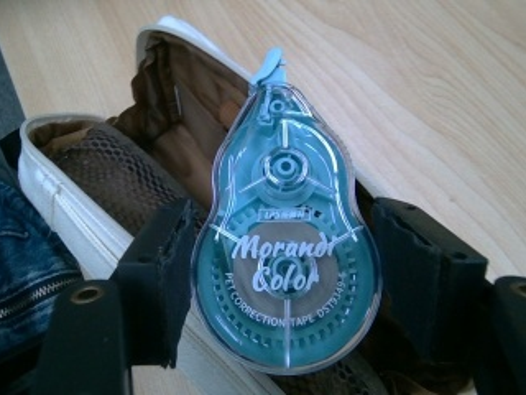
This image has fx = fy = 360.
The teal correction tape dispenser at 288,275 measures 40 millimeters across.
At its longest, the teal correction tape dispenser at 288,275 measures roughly 64 millimeters.
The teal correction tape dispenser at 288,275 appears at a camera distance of 83 millimeters.
